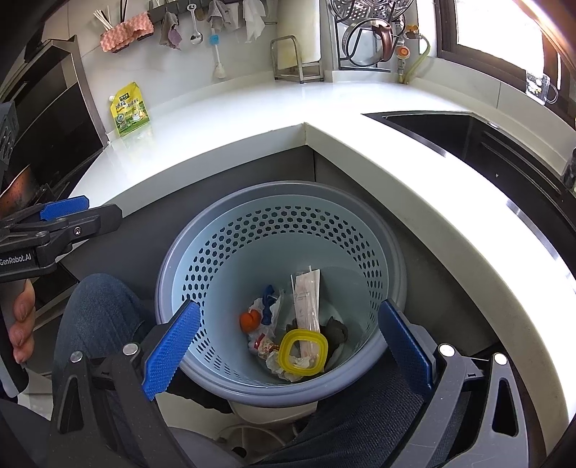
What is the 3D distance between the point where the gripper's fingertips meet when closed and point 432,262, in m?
0.140

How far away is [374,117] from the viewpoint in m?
0.276

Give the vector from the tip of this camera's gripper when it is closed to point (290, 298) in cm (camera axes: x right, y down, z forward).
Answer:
(0.1, 6.3, 27.6)

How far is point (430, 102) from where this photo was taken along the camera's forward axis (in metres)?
0.375

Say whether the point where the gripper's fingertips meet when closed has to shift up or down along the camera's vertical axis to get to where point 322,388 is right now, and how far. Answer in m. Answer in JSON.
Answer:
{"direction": "down", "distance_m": 0.065}

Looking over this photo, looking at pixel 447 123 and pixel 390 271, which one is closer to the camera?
pixel 390 271

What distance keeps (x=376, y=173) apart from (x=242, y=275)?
0.872 feet

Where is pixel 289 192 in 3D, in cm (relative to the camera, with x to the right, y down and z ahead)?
(0.1, -7.2, 29.3)

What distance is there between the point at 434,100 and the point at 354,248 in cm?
50.2

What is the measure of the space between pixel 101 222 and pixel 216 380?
5.64 inches

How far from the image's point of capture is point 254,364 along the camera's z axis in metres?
0.331

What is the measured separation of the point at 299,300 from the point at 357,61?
0.679 metres

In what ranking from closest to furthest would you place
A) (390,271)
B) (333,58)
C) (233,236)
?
1. (390,271)
2. (233,236)
3. (333,58)

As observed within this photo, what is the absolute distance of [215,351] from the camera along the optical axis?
0.243 meters

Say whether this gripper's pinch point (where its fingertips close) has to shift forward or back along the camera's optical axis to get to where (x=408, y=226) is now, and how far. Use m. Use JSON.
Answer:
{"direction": "forward", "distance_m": 0.050}

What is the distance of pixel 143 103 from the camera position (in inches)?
20.58

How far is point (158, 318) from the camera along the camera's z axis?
0.184m

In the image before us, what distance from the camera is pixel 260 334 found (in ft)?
1.220

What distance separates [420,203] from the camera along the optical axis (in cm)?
15.3

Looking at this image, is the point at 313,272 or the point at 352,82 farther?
the point at 352,82

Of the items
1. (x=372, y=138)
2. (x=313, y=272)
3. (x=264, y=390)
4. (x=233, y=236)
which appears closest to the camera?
(x=264, y=390)

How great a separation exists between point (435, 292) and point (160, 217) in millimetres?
357

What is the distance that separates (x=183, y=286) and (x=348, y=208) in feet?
0.739

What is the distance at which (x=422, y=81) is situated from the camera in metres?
0.500

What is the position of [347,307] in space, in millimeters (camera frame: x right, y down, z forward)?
(98, 105, 356)

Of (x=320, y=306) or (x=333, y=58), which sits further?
(x=333, y=58)

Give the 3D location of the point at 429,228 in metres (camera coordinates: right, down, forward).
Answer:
(0.113, -0.014, 0.153)
